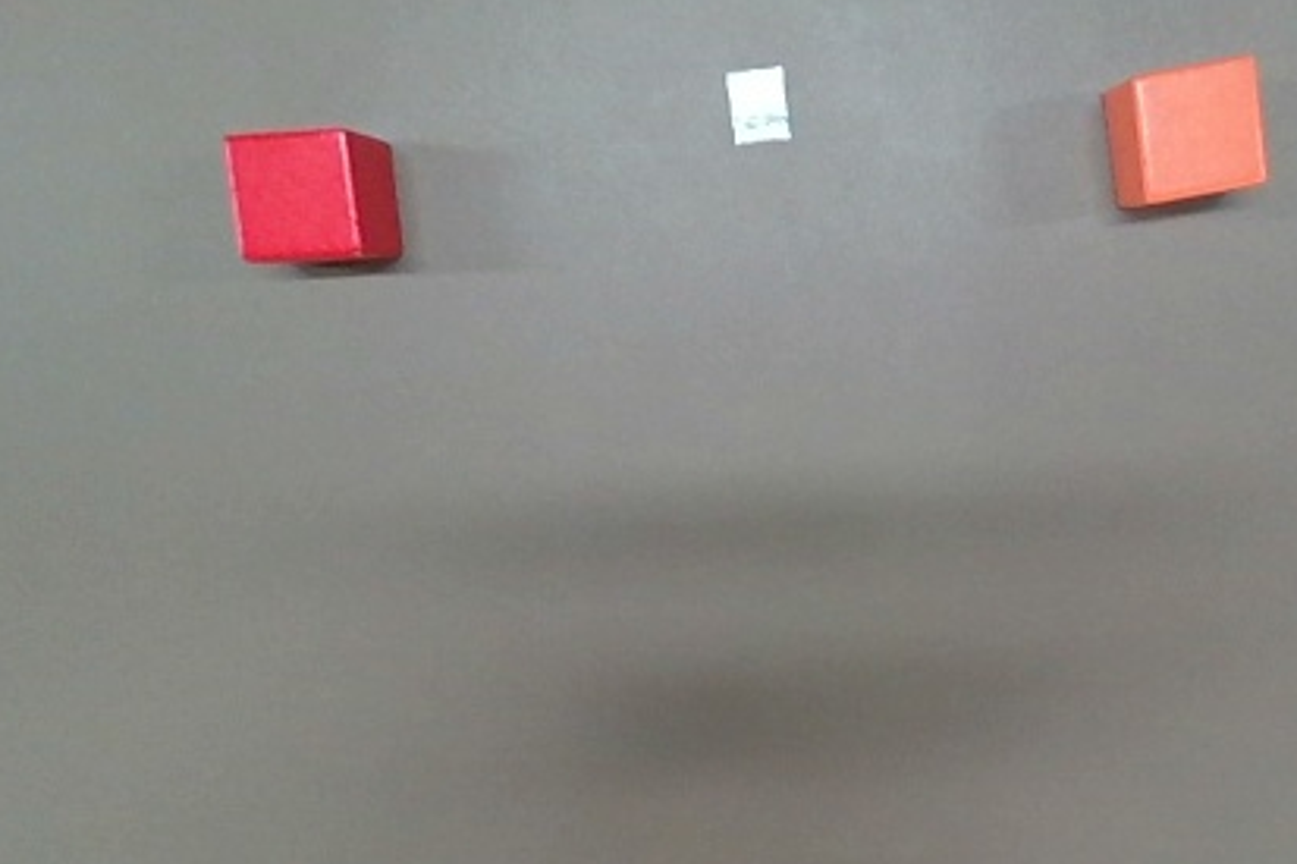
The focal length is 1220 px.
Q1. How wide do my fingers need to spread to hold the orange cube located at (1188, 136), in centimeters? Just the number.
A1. 6.4

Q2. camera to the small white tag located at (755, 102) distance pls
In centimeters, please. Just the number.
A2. 51.6

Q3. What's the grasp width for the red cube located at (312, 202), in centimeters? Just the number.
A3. 6.3

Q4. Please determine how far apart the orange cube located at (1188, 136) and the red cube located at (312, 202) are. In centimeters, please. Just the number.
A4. 34.9

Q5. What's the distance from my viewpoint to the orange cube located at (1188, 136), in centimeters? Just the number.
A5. 47.9

